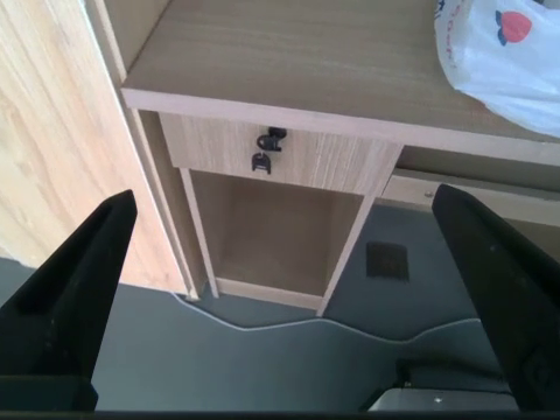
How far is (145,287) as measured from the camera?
104.4 cm

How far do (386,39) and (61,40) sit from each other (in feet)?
1.239

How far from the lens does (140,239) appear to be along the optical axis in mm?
758

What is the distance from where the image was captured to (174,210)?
683 mm

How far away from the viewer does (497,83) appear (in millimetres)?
379

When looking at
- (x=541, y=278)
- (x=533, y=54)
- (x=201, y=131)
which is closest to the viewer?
(x=541, y=278)

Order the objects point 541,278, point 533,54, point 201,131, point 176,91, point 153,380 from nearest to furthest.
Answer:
point 541,278 < point 533,54 < point 176,91 < point 201,131 < point 153,380

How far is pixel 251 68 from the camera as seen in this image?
0.450 meters

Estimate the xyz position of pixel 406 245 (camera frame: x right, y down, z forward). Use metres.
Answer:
(0.369, 0.108, 1.178)

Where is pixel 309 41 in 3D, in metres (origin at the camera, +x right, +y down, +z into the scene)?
(0.035, -0.208, 0.485)

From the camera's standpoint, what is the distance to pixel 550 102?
1.234ft

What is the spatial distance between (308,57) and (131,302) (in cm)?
82.8

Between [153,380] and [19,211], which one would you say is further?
[153,380]

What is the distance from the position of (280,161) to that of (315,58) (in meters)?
0.130

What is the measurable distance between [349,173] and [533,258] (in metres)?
0.417

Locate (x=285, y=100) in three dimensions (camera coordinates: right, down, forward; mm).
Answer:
(4, -117, 420)

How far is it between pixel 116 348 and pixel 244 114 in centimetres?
78.4

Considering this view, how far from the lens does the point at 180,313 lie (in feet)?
3.309

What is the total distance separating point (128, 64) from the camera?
435 millimetres

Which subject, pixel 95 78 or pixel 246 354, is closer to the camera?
pixel 95 78

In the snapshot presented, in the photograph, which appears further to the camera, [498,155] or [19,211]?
[19,211]

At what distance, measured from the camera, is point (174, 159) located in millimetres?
538

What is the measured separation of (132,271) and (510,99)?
0.834 meters
